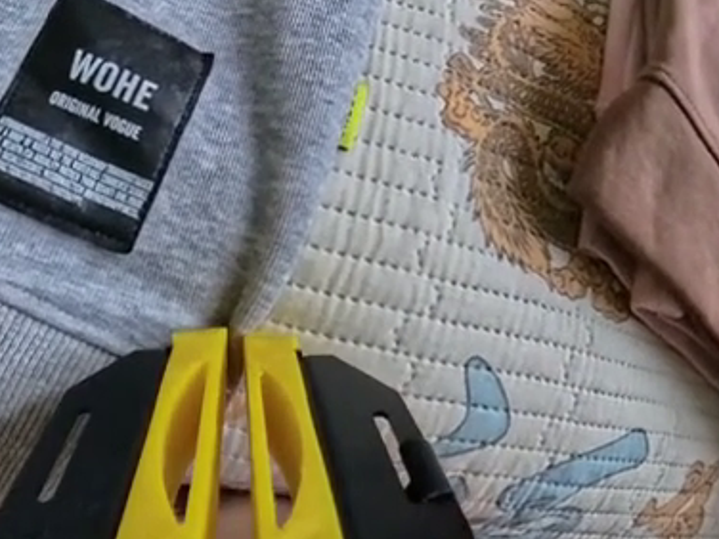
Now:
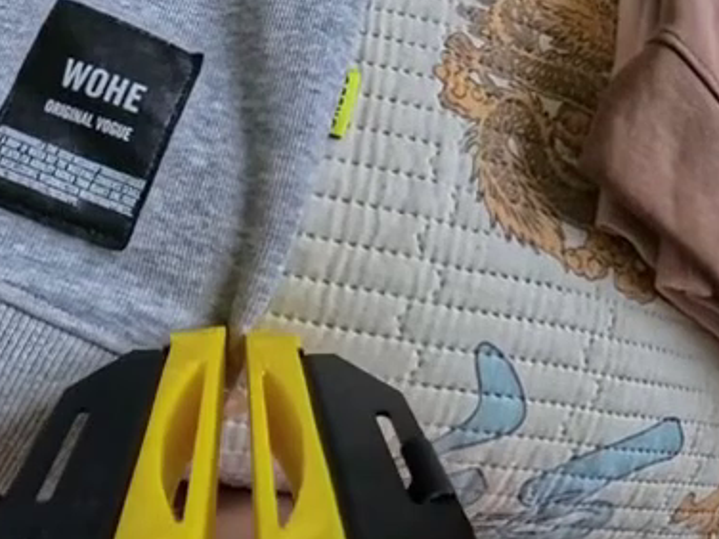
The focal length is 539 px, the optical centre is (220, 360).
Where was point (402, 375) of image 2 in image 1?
[397, 384]
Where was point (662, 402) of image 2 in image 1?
[631, 414]
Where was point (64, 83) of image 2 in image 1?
[71, 74]
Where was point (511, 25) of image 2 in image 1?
[508, 50]
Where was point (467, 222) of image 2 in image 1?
[463, 240]
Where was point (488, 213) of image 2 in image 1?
[483, 232]
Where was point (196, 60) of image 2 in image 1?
[206, 60]
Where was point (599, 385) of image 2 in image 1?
[576, 398]
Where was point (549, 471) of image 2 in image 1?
[527, 478]
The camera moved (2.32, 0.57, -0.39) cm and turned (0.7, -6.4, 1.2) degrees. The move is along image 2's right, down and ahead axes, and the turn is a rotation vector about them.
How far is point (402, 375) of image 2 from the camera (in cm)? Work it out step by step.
Same point in image 1: (397, 384)
Lens distortion: small
With the camera's turn undone = (397, 384) rotated by (-0.7, 6.4, -1.2) degrees = (467, 387)
Disparity in x = 467 - 402 = 65 px
Pixels from centre = 467 - 220 = 247 px
Depth = (focal length * move right - pixels from centre * move ahead) / disparity = (539 * 2.32 - 247 * (-0.39)) / 65 = (1250.48 - (-96.33)) / 65 = 1346.81 / 65 = 20.7 cm
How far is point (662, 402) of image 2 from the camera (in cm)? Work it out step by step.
Same point in image 1: (631, 414)
Lens distortion: too large to triangulate
Estimated depth ≈ 20.8 cm
